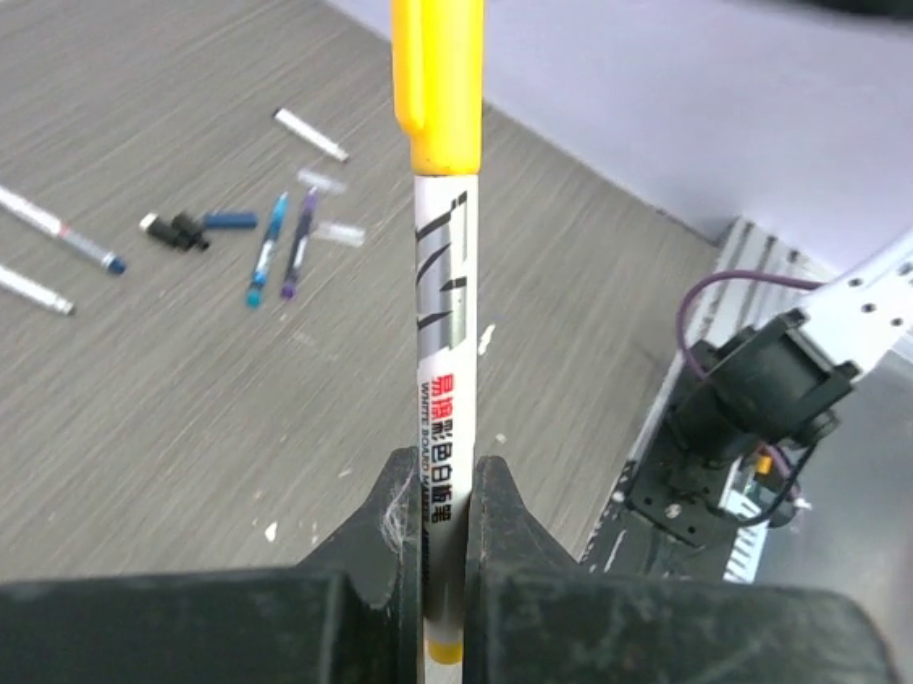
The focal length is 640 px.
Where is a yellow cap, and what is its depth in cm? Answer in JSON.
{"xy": [437, 33], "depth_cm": 8.6}
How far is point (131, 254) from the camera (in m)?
0.486
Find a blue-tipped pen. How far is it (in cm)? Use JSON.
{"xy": [260, 274], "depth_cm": 50.0}
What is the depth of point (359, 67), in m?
0.670
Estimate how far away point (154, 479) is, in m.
0.411
